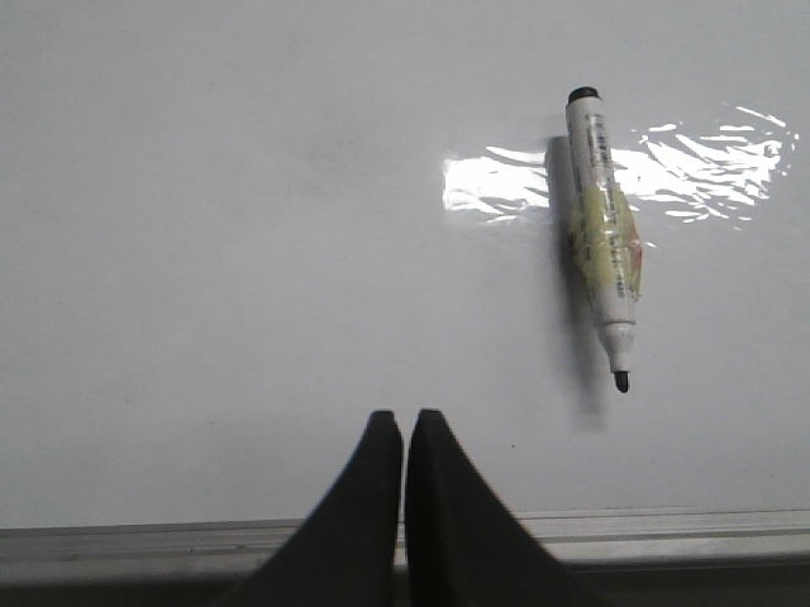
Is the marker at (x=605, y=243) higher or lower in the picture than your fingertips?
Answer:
higher
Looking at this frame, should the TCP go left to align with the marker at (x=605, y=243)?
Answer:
no
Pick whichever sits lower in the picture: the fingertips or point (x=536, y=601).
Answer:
point (x=536, y=601)
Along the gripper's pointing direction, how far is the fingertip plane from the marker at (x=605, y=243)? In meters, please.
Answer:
0.137 meters
